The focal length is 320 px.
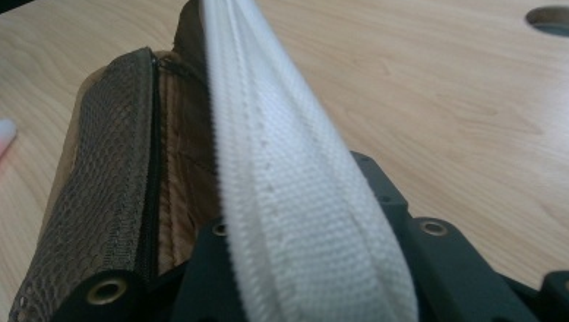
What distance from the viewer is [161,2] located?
373 millimetres

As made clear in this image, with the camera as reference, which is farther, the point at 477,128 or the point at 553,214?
the point at 477,128

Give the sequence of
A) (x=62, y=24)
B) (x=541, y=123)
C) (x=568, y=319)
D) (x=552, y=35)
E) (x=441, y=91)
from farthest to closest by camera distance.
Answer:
(x=62, y=24), (x=552, y=35), (x=441, y=91), (x=541, y=123), (x=568, y=319)

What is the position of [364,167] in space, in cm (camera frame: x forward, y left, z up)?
(9.8, -2.5, -0.2)

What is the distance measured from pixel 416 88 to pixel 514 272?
12.9cm

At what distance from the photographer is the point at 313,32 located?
0.928ft

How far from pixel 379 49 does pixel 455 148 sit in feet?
0.368

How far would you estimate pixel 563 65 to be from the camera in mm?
215

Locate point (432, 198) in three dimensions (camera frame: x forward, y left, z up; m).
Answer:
(0.163, -0.076, -0.019)

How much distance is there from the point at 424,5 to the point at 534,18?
3.42 inches

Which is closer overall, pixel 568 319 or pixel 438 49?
pixel 568 319

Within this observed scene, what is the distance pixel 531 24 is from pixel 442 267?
0.952ft

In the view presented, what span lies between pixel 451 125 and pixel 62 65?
346 mm

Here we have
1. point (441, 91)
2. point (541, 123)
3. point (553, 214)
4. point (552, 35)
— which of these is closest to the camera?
point (553, 214)

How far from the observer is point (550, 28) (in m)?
0.248

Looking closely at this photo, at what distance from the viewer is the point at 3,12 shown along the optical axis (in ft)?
1.487

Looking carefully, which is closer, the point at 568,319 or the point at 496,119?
the point at 568,319

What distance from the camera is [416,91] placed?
8.51 inches

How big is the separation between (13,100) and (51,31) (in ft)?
0.430

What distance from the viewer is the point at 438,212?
158mm

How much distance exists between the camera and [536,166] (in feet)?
0.550

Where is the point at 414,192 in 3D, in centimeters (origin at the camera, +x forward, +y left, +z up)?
(16.7, -6.8, -1.6)

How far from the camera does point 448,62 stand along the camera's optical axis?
0.232 metres
